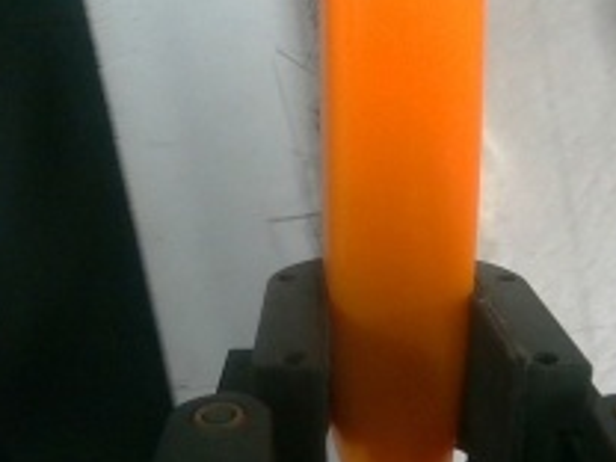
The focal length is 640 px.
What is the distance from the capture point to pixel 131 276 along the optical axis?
0.18 m

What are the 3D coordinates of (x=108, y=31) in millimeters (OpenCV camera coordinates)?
(-51, -51, 172)

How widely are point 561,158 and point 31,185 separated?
141 millimetres

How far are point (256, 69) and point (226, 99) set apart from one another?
10 mm

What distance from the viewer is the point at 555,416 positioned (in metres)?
0.07

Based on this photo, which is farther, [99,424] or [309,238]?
[99,424]

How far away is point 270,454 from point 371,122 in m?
0.05

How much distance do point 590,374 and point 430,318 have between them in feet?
0.08

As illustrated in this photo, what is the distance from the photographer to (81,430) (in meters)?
0.19

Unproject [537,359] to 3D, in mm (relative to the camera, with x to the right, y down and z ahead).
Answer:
(28, 15, 75)

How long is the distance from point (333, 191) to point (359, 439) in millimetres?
37

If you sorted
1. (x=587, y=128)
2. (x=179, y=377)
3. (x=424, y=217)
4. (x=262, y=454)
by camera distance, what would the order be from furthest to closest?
(x=179, y=377) → (x=587, y=128) → (x=424, y=217) → (x=262, y=454)

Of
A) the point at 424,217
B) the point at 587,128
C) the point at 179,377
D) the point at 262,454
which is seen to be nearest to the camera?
the point at 262,454

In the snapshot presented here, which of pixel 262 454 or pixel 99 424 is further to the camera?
pixel 99 424

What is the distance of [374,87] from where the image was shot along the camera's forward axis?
8.7 centimetres

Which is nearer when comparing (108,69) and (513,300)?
(513,300)

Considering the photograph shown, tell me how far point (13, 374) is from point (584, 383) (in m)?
0.17

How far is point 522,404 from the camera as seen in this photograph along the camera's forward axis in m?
0.07

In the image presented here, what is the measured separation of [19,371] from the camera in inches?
7.51

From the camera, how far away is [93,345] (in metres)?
0.18

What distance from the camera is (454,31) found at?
0.09 meters

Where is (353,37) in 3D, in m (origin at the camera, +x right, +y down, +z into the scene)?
(0.006, -0.026, 0.087)

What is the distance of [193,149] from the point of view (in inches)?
6.62
